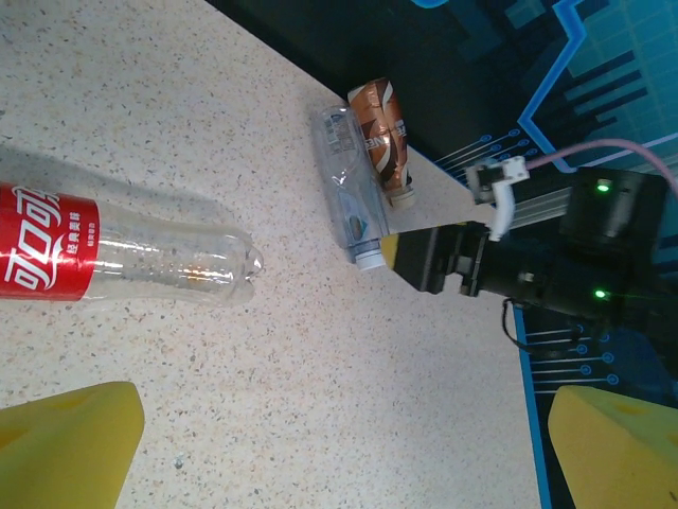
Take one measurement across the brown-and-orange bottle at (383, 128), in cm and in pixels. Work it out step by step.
Actual size ≈ 15.2 cm
Opposite edges: (366, 82), (410, 195)
Size in pixels = √((410 − 366)² + (195 − 82)²) = 121 px
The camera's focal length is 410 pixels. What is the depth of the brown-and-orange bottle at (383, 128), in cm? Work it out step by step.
Depth = focal length × actual size / size in pixels = 410 × 15.2 / 121 = 51.5 cm
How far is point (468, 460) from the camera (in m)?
0.554
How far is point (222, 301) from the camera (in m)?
0.317
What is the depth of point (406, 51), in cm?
49.5
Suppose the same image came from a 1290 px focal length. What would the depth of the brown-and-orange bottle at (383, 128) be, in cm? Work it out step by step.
Depth = focal length × actual size / size in pixels = 1290 × 15.2 / 121 = 162.0 cm
